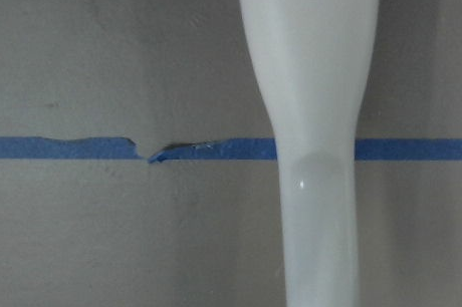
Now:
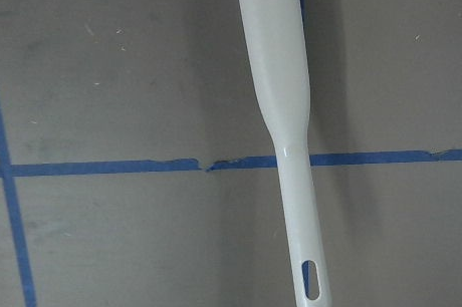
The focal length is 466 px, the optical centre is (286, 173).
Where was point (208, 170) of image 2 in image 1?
[153, 160]
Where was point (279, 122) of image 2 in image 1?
[298, 90]
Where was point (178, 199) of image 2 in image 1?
[99, 208]
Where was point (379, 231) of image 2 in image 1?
[461, 273]
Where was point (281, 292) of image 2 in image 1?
out of view
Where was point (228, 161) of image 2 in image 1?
[192, 144]
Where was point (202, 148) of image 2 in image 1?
[140, 119]
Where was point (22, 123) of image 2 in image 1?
out of view
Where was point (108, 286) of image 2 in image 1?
out of view
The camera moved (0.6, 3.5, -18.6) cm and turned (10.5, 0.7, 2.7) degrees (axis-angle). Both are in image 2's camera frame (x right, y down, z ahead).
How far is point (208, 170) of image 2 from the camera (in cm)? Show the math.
Match in image 1: (153, 160)
Lens distortion: small
With the camera's turn undone = (153, 160) rotated by (-10.5, -0.7, -2.7) degrees = (147, 253)
Shift in y = 253 − 170 = 83 px
Pixels from centre = 253 − 173 = 80 px
Depth = (focal length × move down − pixels from centre × move ahead) ÷ shift = (466 × 3.5 − 80 × (-18.6)) ÷ 83 = (1631 − (-1488)) ÷ 83 = 3119 ÷ 83 = 37.6 cm
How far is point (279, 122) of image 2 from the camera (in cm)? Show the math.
Match in image 1: (298, 90)
Lens distortion: small
With the camera's turn undone = (298, 90) rotated by (-10.5, -0.7, -2.7) degrees = (290, 176)
Shift in y = 176 − 122 = 54 px
Pixels from centre = 176 − 173 = 3 px
Depth = (focal length × move down − pixels from centre × move ahead) ÷ shift = (466 × 3.5 − 3 × (-18.6)) ÷ 54 = (1631 − (-55.8)) ÷ 54 = 1686.8 ÷ 54 = 31.2 cm
